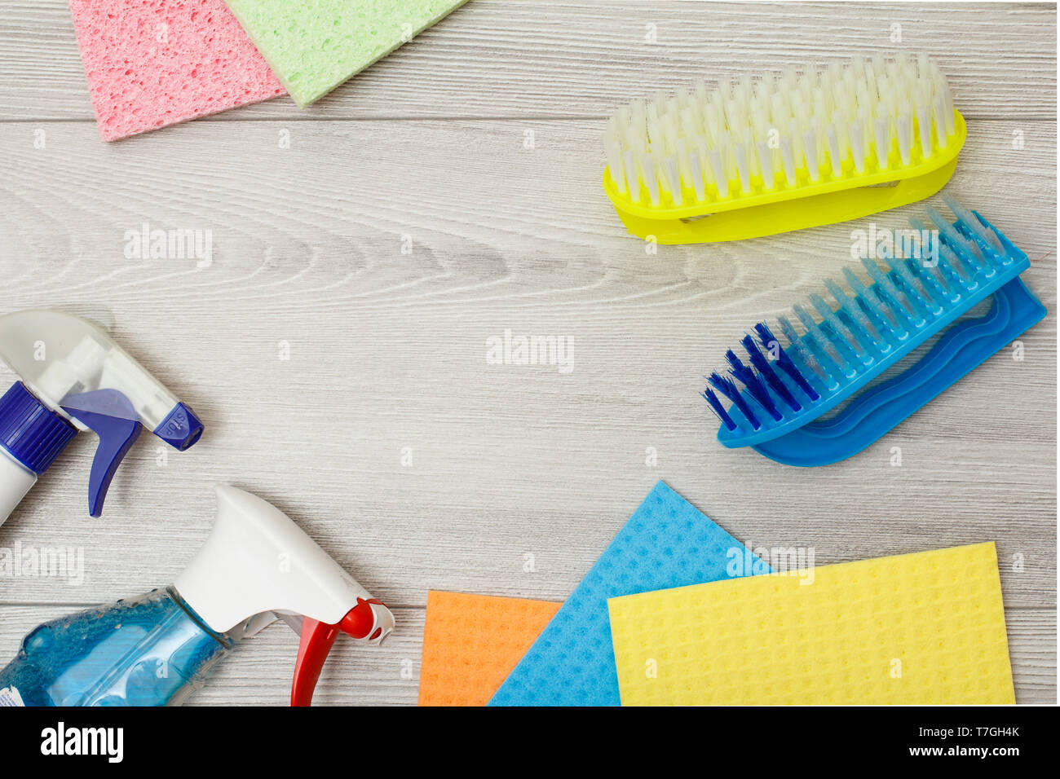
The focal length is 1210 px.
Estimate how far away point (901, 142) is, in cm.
47.2
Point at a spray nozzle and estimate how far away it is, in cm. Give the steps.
Location: (279, 586)
Endpoints: (211, 535), (377, 644)
Span in the image = sqrt((377 - 211)**2 + (644 - 535)**2) = 199 px
Real span ~ 7.9 cm
Depth = focal length * real span / span in the image = 1210 * 7.9 / 199 = 48.0 cm
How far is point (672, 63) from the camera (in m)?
0.506
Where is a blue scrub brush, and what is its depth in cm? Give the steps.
Location: (875, 344)
Endpoints: (722, 442), (1021, 251)
Span in the image = sqrt((1021 - 722)**2 + (442 - 251)**2) = 355 px
Real span ~ 14.3 cm
Depth = focal length * real span / span in the image = 1210 * 14.3 / 355 = 48.7 cm
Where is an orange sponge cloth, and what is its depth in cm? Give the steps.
Location: (475, 644)
Endpoints: (420, 689), (549, 601)
Span in the image = sqrt((549 - 420)**2 + (689 - 601)**2) = 156 px
Real span ~ 6.5 cm
Depth = focal length * real span / span in the image = 1210 * 6.5 / 156 = 50.4 cm
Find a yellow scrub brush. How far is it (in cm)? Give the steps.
Location: (781, 150)
Endpoints: (603, 182), (963, 118)
Span in the image = sqrt((963 - 603)**2 + (182 - 118)**2) = 366 px
Real span ~ 14.5 cm
Depth = focal length * real span / span in the image = 1210 * 14.5 / 366 = 47.9 cm
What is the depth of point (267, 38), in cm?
49.8
